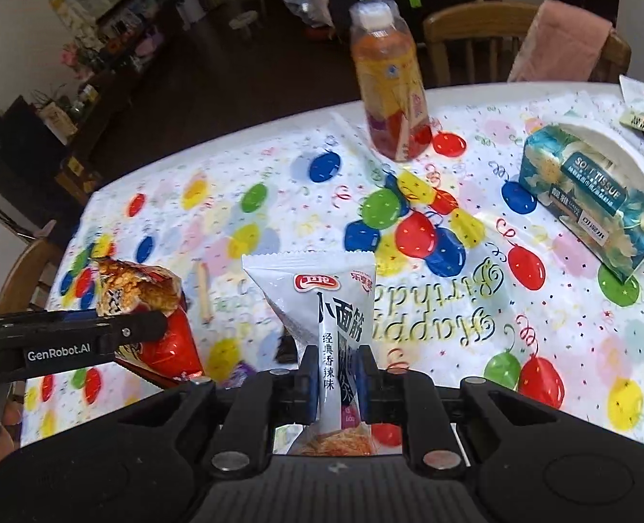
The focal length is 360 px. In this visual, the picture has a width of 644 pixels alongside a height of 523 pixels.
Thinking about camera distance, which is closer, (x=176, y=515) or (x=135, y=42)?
(x=176, y=515)

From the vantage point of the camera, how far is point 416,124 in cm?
36.4

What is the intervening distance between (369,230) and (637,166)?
10.56 inches

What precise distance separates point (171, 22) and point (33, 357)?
174.98 inches

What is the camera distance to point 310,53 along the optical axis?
2.070m

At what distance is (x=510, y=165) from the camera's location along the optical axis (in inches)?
14.08

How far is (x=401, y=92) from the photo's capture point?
326 mm

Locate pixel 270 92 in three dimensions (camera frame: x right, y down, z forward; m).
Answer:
(-0.305, -0.990, 1.935)

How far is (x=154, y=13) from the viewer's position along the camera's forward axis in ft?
9.713

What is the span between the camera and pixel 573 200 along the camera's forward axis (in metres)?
0.268

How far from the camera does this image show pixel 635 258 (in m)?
0.220

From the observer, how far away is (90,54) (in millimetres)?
2293

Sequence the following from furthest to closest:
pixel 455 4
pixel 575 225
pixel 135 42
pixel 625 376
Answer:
pixel 135 42 > pixel 455 4 > pixel 575 225 > pixel 625 376

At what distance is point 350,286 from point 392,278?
7.85 inches

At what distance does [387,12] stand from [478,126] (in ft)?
0.649

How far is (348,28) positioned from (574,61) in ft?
4.035

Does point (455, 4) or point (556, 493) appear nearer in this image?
point (556, 493)

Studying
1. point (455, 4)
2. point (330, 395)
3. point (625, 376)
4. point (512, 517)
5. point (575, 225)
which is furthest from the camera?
point (455, 4)

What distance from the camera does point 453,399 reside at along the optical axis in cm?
8.3

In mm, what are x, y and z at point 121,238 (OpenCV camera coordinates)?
(-315, -37, 504)

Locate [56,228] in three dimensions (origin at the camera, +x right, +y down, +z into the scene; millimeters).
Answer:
(-1802, -234, 1947)

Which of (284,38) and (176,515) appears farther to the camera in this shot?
(284,38)

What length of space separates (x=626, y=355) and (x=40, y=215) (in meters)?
2.794
